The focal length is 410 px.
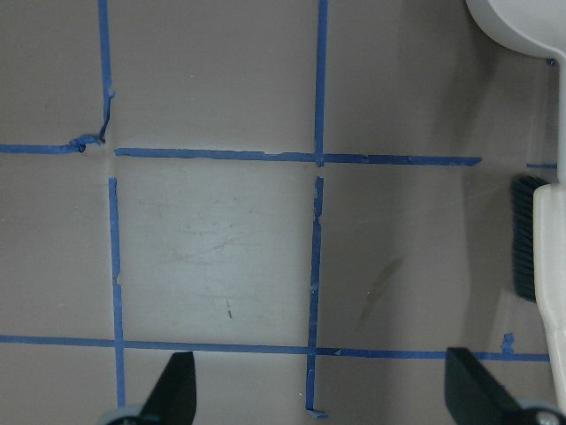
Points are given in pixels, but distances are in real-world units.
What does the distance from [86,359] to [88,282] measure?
101mm

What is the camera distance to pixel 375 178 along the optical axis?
0.476 meters

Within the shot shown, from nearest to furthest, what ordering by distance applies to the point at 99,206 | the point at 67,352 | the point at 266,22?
the point at 266,22 < the point at 99,206 < the point at 67,352

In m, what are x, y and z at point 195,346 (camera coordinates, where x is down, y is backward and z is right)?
(0.165, -0.513, -0.113)

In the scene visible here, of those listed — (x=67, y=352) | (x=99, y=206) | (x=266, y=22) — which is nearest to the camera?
(x=266, y=22)

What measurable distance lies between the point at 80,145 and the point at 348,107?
1.018 ft

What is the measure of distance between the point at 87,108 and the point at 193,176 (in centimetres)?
14.1

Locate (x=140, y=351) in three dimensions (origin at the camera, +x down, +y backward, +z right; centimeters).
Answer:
(17.3, -51.5, -18.2)

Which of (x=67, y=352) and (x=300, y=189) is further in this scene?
(x=67, y=352)

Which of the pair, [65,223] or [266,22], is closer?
[266,22]

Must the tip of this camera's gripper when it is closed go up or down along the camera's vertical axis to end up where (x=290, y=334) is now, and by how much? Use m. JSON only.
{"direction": "down", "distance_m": 0.091}

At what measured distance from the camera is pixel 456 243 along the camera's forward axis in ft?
1.597

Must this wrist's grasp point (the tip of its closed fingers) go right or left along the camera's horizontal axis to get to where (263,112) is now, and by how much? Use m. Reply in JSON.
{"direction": "left", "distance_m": 0.038}

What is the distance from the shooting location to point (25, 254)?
1.626ft

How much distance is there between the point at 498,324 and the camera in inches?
19.79

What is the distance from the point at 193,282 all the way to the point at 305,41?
309 mm

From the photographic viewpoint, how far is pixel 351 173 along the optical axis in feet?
1.559

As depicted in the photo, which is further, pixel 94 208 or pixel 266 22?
pixel 94 208

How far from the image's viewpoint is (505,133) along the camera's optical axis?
465 mm

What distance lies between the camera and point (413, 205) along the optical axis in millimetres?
480

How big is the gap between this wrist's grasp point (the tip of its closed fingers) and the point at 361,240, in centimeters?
33.8

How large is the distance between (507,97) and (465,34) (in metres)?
0.085

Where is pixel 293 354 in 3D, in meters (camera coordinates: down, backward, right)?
(0.176, -0.513, 0.010)

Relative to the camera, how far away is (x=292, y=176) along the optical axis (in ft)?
1.564

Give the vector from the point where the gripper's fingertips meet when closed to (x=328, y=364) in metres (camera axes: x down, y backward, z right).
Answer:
(0.131, -0.355, 0.042)

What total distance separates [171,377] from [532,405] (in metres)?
0.562

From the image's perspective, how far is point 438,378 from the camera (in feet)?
1.693
